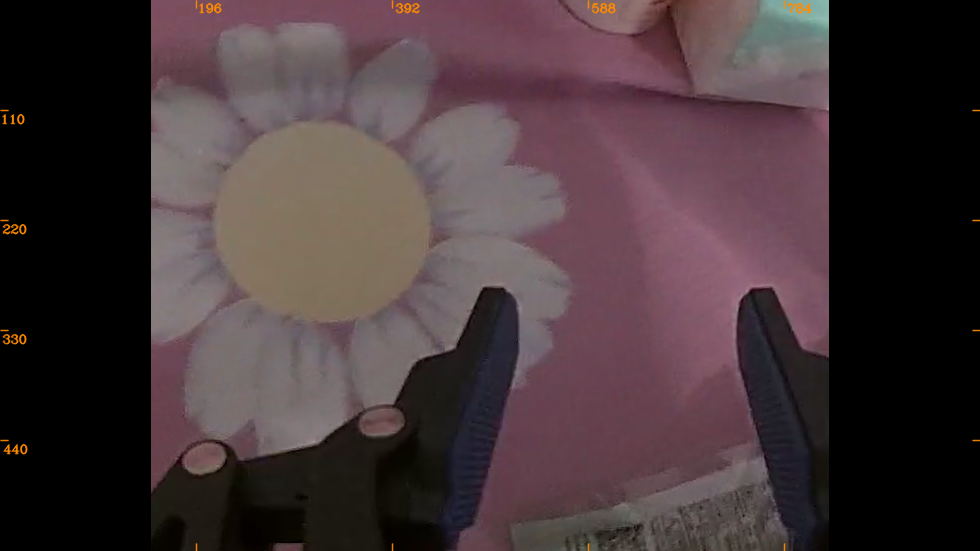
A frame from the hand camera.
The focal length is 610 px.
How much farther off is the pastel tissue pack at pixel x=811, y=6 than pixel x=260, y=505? Compared with pixel x=260, y=505, the pastel tissue pack at pixel x=811, y=6 is farther from the lens by 8.7 centimeters.
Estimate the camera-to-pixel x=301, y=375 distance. From the lens, pixel x=301, y=375 is about 14.9 centimeters away.
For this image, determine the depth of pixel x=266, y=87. Relative to the camera, pixel x=266, y=87 sits at a depth of 17.1 centimeters.
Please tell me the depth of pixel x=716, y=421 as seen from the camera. Pixel x=716, y=421 appears at a camera distance of 16.6 centimeters.
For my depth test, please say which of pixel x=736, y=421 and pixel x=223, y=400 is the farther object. Of pixel x=736, y=421 and pixel x=223, y=400, the one farther from the camera is pixel x=736, y=421.
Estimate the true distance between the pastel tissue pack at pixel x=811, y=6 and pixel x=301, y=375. The pastel tissue pack at pixel x=811, y=6 and pixel x=301, y=375 sit about 19.0 centimeters from each other.
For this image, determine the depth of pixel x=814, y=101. In this image, the depth of pixel x=814, y=101 is roughly 20.7 centimeters.
